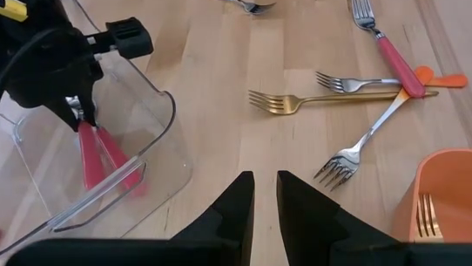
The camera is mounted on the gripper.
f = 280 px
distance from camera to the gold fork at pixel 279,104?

Looks like 33.1 cm.

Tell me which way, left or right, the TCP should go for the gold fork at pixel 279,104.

From what I can see, right.

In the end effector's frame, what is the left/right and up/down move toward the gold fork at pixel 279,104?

You'd move 3.7 cm to the right and 2.6 cm down.

